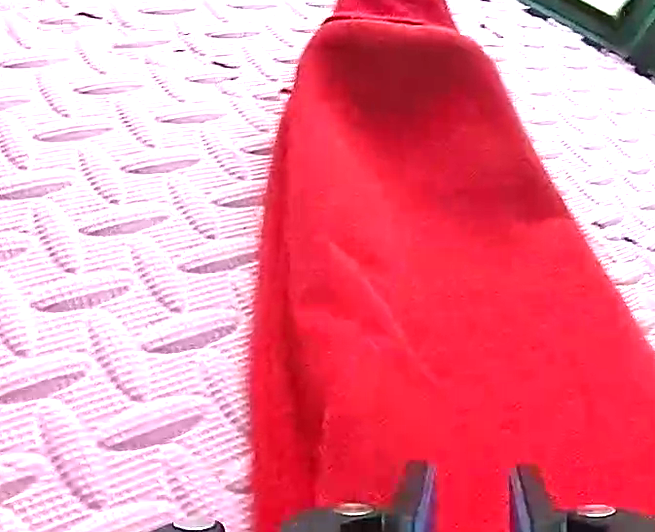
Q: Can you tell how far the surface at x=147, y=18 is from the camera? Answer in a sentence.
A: Relative to the camera, the surface at x=147, y=18 sits at a depth of 34.6 centimetres.
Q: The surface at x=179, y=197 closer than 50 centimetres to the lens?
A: Yes.
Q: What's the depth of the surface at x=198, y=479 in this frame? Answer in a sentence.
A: The z-distance from the camera to the surface at x=198, y=479 is 19.4 centimetres.
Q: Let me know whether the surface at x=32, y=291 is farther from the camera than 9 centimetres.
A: Yes.
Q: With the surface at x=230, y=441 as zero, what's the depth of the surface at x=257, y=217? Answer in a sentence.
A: The difference in camera distance, the surface at x=257, y=217 minus the surface at x=230, y=441, is 7.0 centimetres.
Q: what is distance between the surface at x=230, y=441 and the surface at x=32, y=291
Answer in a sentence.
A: The segment joining the surface at x=230, y=441 and the surface at x=32, y=291 has a length of 7.9 centimetres.
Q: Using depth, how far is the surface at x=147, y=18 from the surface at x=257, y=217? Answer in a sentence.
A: The surface at x=257, y=217 lies at a distance from the surface at x=147, y=18 of about 14.4 centimetres.
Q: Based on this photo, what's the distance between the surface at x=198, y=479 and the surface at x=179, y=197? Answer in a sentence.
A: Taking depth into account, the surface at x=198, y=479 and the surface at x=179, y=197 are 11.4 centimetres apart.
